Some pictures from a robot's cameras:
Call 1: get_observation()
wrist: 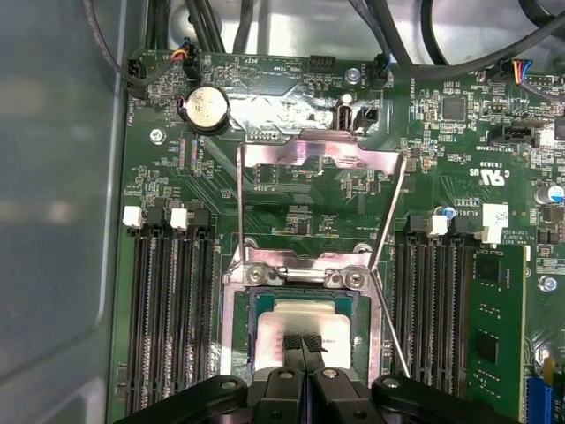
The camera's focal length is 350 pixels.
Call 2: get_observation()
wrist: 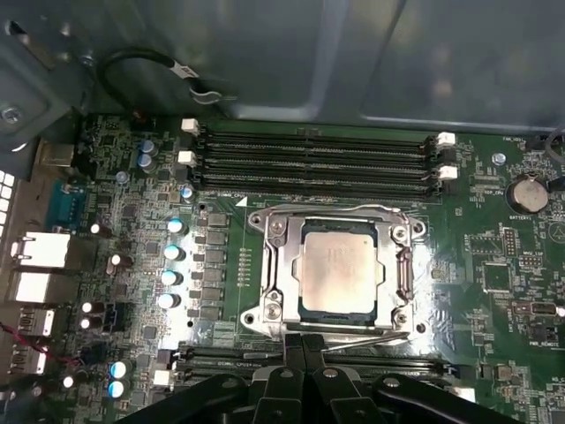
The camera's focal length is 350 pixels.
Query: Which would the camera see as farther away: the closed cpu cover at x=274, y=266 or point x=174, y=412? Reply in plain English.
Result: That would be the closed cpu cover at x=274, y=266.
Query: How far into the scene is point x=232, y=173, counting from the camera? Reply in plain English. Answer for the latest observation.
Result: 208 mm.
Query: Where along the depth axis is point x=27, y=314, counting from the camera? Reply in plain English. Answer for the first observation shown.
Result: The depth is 112 mm.
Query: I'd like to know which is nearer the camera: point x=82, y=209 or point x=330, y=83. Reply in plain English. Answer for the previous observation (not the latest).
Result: Should be point x=82, y=209.
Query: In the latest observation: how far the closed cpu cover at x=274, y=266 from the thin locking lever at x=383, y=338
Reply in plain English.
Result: It's about 70 mm.
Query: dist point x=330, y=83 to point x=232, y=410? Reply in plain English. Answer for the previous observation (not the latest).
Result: Somewhere around 148 mm.
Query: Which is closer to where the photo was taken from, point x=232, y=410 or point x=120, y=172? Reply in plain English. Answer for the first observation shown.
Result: The nearer one is point x=232, y=410.
